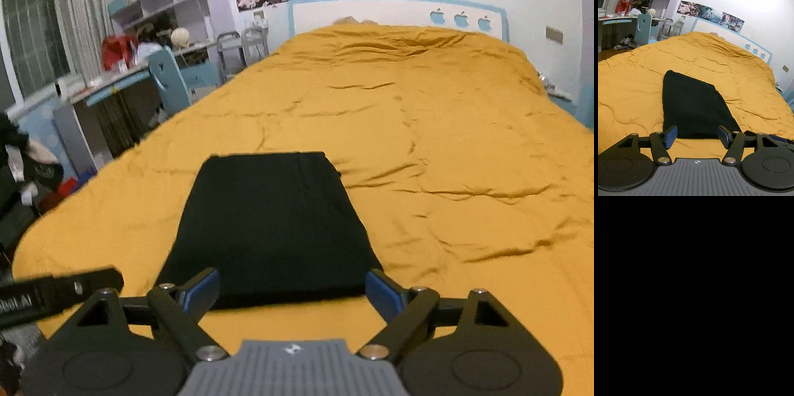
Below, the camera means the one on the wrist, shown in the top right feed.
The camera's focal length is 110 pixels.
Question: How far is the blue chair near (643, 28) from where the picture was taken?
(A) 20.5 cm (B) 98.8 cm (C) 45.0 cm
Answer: (B) 98.8 cm

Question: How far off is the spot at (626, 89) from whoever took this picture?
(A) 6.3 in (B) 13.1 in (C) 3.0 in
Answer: (B) 13.1 in

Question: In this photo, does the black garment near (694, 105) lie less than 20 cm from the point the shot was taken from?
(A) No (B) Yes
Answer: (A) No

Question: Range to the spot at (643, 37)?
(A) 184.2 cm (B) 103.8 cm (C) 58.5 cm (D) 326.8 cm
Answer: (B) 103.8 cm

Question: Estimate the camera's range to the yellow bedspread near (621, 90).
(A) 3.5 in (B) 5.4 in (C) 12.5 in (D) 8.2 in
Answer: (C) 12.5 in

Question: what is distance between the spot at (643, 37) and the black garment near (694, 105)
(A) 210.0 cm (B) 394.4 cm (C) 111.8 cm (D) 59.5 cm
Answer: (C) 111.8 cm

